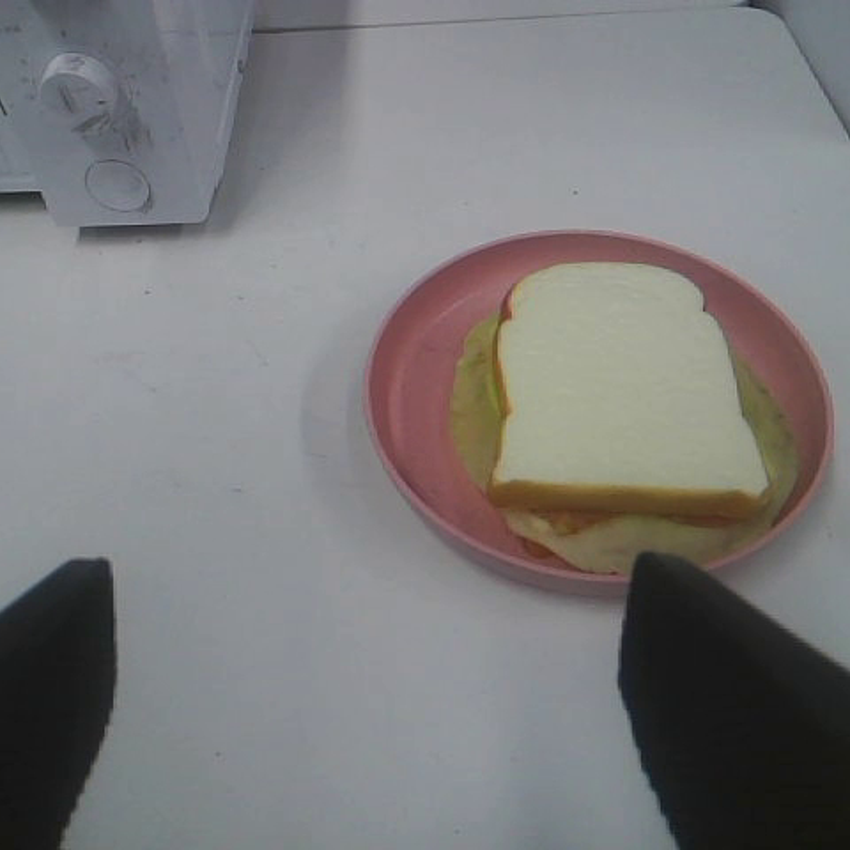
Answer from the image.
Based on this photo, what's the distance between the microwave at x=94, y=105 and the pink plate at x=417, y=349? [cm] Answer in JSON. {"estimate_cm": 20.4}
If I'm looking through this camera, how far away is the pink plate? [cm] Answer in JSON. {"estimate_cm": 46.1}
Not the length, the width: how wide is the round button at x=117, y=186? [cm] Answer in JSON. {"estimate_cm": 3.6}
